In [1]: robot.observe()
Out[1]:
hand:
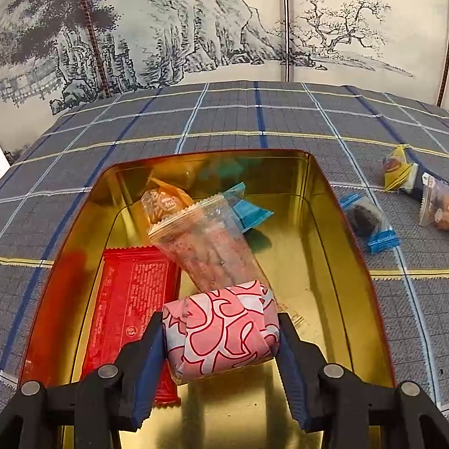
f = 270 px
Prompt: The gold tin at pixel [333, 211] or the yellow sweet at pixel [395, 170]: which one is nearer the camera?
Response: gold tin

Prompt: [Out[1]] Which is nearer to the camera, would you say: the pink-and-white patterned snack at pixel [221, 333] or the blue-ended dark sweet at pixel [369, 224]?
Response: pink-and-white patterned snack

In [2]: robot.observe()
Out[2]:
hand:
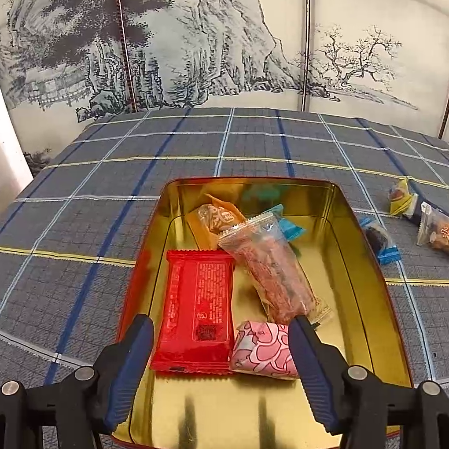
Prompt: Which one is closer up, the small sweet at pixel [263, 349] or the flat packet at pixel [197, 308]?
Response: small sweet

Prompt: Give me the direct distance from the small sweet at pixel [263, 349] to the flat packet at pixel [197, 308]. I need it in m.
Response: 0.064

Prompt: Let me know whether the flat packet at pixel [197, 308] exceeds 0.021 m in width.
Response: Yep

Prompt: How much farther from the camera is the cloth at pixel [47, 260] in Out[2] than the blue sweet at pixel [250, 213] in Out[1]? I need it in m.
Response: 0.064

